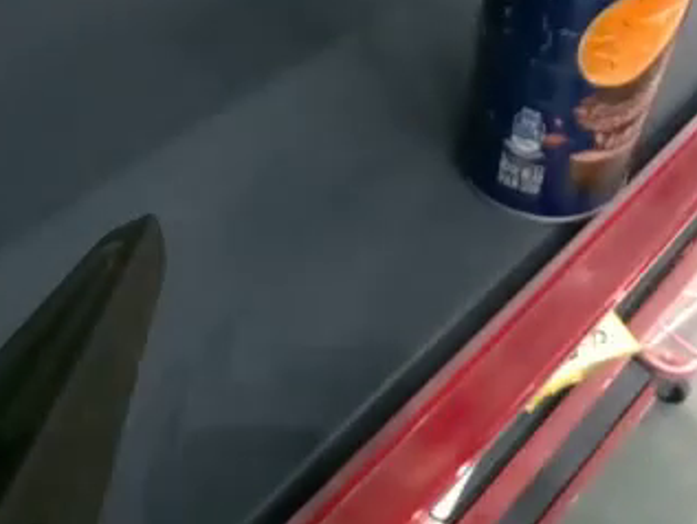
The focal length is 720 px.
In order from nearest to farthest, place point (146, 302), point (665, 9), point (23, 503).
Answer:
point (23, 503) → point (146, 302) → point (665, 9)

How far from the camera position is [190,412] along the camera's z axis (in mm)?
228

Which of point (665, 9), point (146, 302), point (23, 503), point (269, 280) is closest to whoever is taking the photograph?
point (23, 503)

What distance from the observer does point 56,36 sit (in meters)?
0.34

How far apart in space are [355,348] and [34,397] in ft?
0.51

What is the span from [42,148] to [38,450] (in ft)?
0.79

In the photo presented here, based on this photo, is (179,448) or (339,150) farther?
(339,150)

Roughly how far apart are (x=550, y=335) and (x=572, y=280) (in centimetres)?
2.2

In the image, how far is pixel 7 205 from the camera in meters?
0.28

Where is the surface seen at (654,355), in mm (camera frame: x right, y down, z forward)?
(478, 147, 1101)

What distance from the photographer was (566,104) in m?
0.23

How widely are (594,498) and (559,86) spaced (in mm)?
1083

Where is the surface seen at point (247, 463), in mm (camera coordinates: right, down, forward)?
(-30, 61, 217)

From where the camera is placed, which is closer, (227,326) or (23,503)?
(23,503)

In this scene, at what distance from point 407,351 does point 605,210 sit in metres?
0.10

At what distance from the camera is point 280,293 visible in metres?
0.25

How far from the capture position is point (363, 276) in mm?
255

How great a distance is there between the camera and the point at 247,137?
297 mm

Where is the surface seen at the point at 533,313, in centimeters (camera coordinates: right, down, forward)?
(6.6, 1.9, 25.6)

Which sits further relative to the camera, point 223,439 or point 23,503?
point 223,439

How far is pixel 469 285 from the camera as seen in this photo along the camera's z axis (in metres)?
0.25

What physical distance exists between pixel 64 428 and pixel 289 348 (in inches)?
5.98

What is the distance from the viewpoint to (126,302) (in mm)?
110
